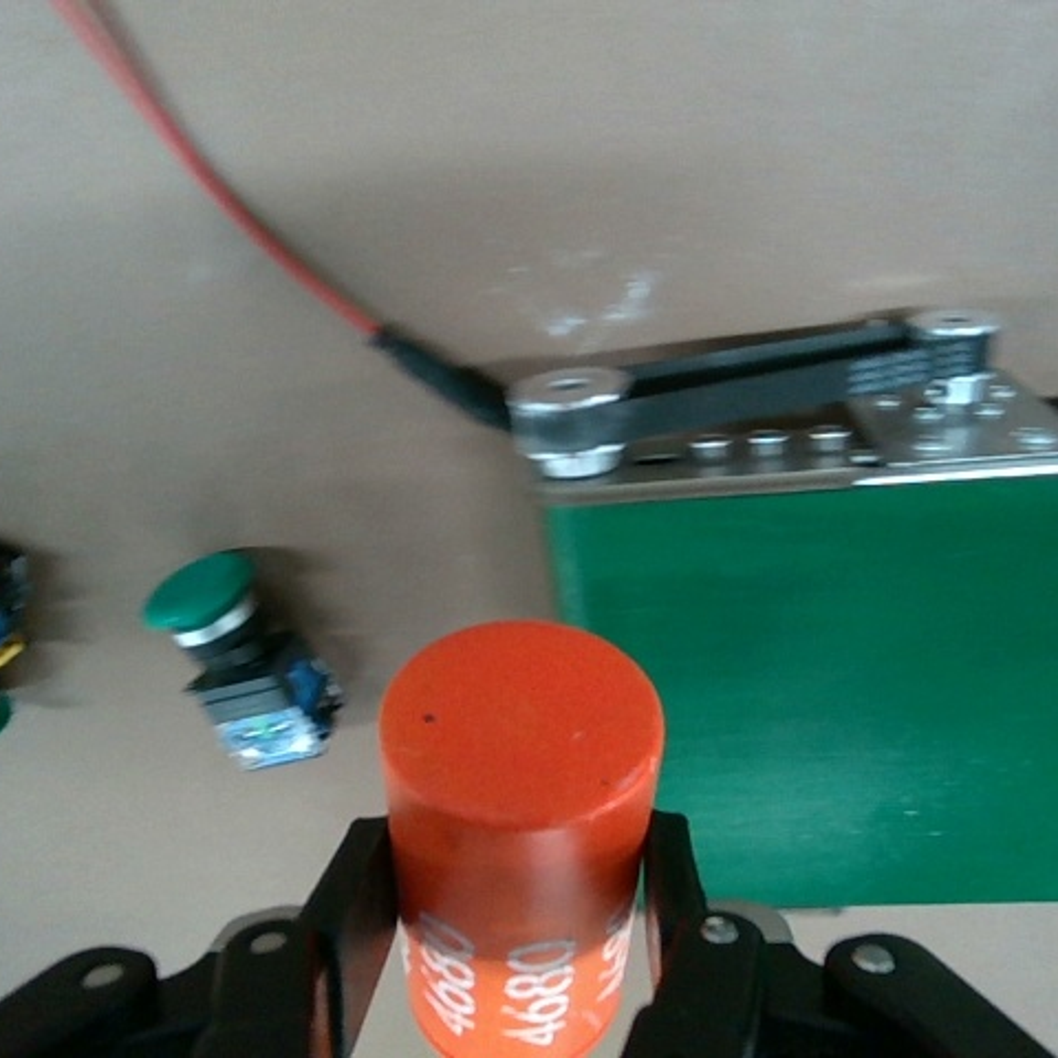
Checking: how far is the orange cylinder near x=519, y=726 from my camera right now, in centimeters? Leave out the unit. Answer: 12.9
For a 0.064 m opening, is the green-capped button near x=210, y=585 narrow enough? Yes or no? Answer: Yes.
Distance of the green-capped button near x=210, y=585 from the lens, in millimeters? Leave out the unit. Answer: 294
